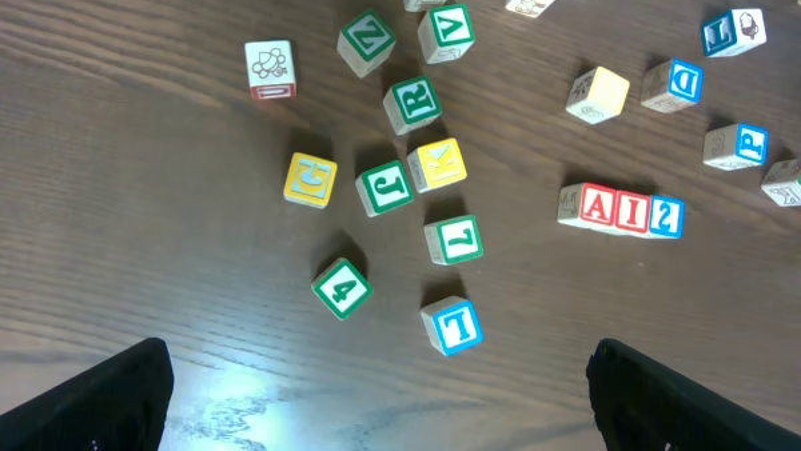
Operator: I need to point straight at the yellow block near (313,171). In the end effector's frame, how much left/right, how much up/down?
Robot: Shift 42 mm left and 30 mm down.
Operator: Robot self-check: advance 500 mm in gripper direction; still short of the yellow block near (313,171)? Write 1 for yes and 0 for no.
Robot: 0
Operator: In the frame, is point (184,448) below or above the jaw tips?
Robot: Point (184,448) appears below the jaw tips in the frame.
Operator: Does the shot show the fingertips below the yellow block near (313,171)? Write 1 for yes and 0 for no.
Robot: 1.
